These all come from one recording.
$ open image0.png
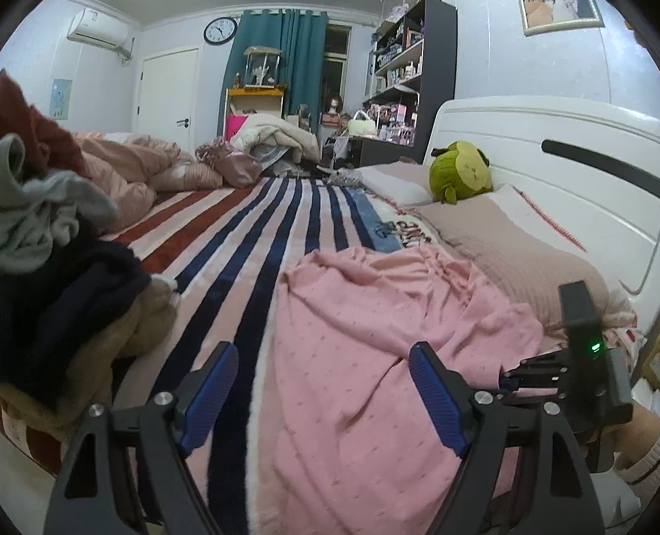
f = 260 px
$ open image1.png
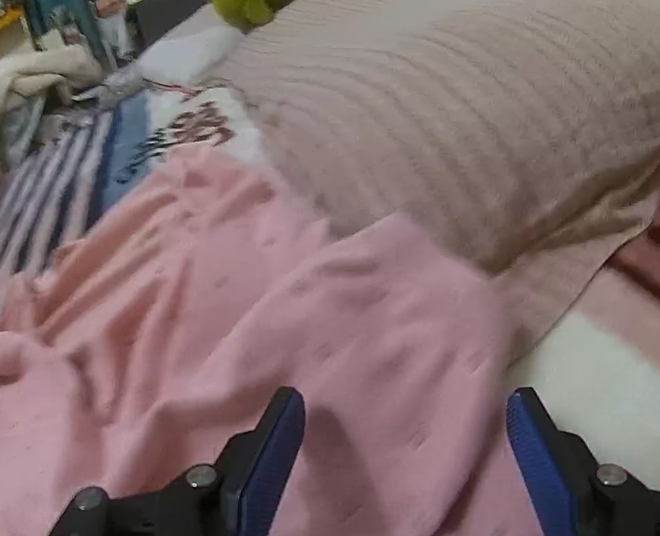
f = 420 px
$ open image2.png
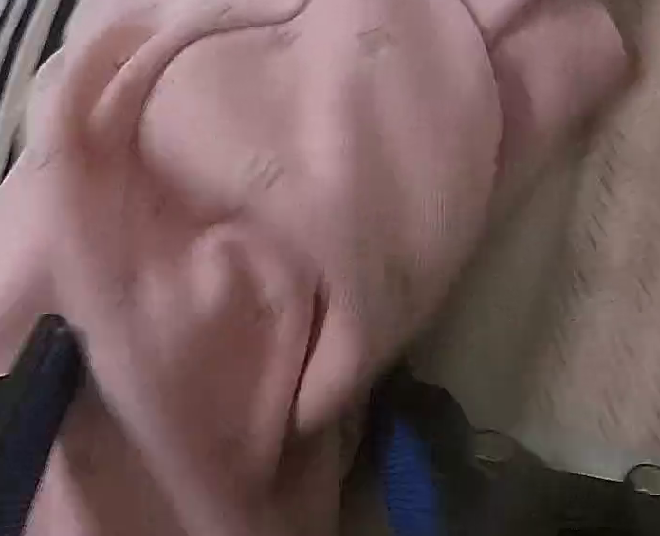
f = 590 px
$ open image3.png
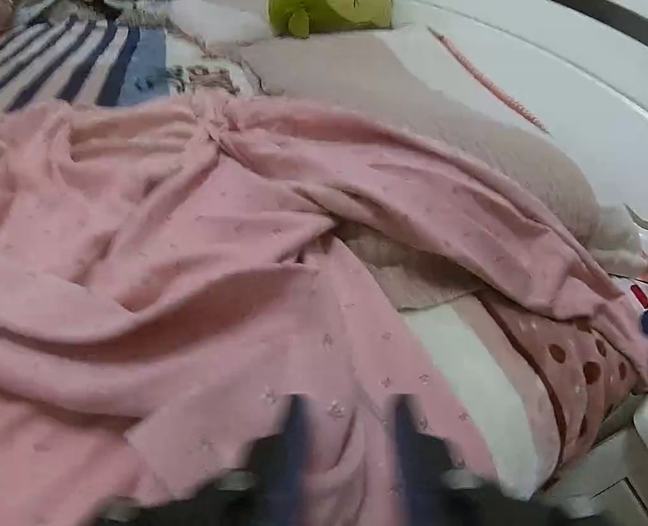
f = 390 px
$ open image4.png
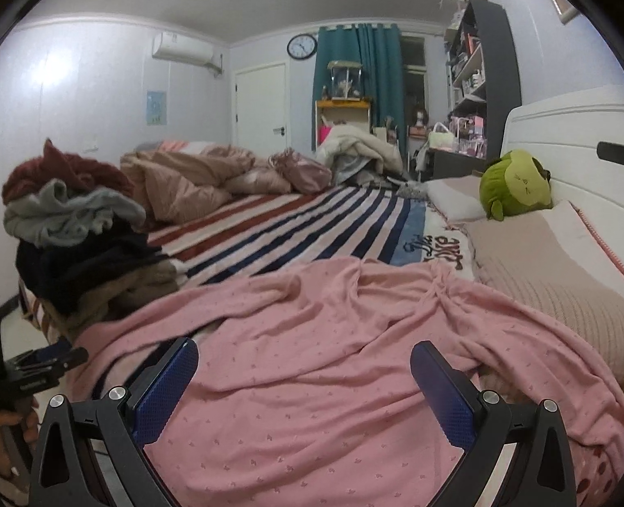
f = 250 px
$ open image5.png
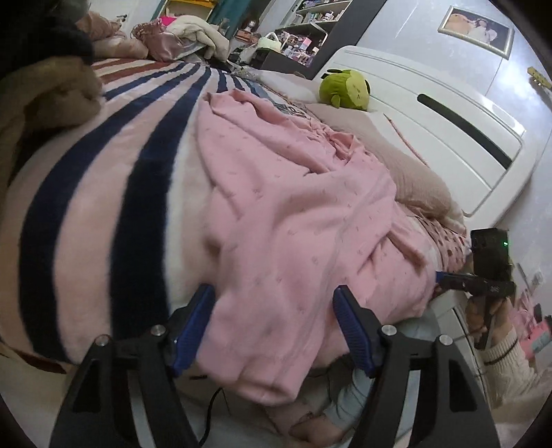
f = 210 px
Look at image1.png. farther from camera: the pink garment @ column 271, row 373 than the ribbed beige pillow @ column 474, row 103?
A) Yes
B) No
B) No
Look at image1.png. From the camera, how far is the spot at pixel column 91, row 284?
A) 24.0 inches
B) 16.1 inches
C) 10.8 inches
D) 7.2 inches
C) 10.8 inches
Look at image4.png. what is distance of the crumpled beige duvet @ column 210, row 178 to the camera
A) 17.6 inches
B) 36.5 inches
B) 36.5 inches
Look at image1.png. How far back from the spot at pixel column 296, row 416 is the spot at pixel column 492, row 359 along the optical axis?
0.8 inches
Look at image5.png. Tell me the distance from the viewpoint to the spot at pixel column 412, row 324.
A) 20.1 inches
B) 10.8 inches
B) 10.8 inches
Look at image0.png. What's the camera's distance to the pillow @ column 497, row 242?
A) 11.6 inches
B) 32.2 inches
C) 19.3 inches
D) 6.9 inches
C) 19.3 inches
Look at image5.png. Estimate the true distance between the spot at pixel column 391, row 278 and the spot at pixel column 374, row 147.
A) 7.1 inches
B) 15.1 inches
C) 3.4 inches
B) 15.1 inches
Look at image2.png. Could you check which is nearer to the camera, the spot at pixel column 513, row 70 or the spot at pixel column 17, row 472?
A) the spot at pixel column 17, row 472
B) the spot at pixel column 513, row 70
A) the spot at pixel column 17, row 472
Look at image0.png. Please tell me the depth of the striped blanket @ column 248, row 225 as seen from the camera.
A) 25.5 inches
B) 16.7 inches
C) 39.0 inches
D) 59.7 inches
A) 25.5 inches
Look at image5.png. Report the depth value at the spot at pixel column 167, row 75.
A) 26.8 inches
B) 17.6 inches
B) 17.6 inches
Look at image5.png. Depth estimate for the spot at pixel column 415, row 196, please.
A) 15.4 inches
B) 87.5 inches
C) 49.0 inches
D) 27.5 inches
A) 15.4 inches
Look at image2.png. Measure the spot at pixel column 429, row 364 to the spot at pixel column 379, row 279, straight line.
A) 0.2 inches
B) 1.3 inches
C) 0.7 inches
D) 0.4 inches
B) 1.3 inches
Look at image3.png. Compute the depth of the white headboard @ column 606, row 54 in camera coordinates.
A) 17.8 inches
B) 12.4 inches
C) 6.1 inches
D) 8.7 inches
A) 17.8 inches
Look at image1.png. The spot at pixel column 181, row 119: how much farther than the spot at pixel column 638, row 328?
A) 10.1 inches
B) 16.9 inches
B) 16.9 inches
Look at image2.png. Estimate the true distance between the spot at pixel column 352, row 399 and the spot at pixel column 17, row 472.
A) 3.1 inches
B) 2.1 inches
B) 2.1 inches
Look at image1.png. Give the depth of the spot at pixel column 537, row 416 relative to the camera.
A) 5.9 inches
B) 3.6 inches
B) 3.6 inches
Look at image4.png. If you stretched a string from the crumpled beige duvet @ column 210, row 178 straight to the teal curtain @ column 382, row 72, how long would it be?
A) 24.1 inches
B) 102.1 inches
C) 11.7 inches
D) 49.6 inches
B) 102.1 inches
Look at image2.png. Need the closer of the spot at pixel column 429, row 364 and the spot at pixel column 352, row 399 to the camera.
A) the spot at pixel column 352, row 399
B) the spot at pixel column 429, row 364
A) the spot at pixel column 352, row 399
